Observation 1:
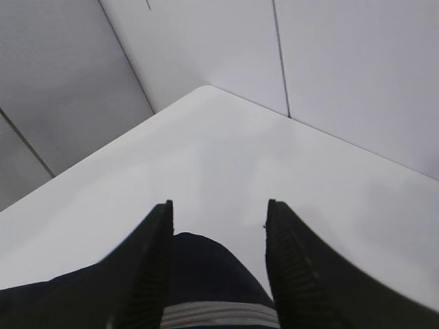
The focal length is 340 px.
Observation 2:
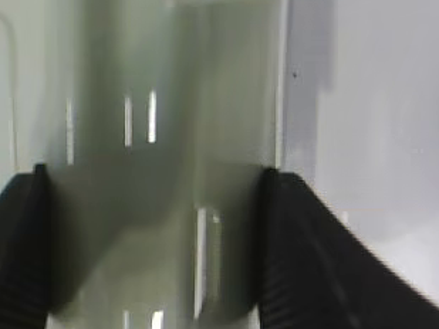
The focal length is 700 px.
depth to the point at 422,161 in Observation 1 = 18 inches
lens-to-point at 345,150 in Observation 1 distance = 21 inches
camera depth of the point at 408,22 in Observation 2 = 6 inches
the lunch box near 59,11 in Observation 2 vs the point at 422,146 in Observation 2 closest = the lunch box near 59,11 in Observation 2
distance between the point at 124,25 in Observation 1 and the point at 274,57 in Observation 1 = 24 inches
